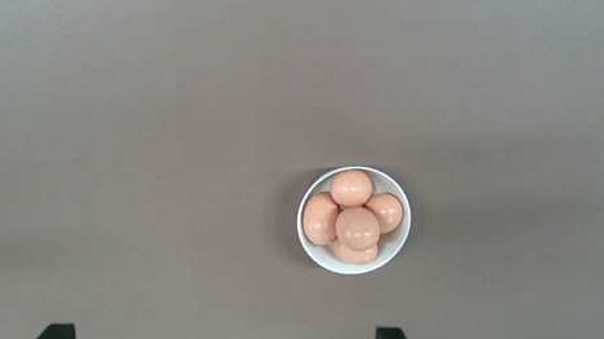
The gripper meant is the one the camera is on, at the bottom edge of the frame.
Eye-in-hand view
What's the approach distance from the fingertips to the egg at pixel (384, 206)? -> 0.355 meters.
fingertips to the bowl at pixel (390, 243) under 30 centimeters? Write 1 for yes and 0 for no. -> 0
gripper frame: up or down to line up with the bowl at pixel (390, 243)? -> Down.
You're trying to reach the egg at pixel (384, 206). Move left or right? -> Right.
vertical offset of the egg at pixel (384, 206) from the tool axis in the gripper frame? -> Down 0.037 meters.
